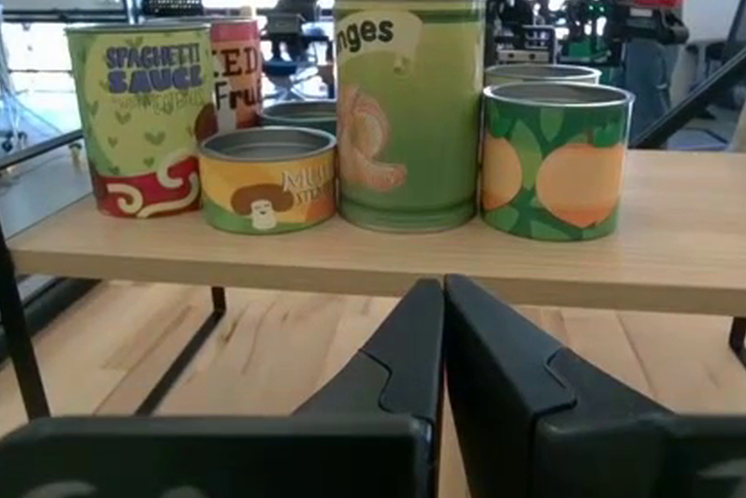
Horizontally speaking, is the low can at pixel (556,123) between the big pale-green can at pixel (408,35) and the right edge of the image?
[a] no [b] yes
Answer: b
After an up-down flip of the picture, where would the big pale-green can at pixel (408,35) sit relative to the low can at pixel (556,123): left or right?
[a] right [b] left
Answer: b
